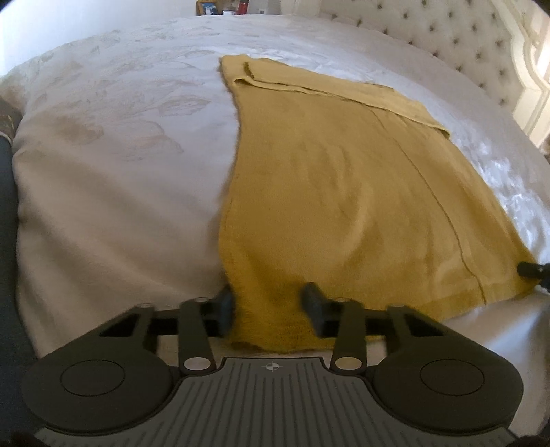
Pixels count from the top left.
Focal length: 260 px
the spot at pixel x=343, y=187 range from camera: 21.1 cm
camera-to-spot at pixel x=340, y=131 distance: 27.3 cm
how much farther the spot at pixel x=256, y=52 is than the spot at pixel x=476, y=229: 21.9 cm
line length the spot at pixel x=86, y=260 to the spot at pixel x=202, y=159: 12.0 cm
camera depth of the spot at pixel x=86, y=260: 12.8 cm
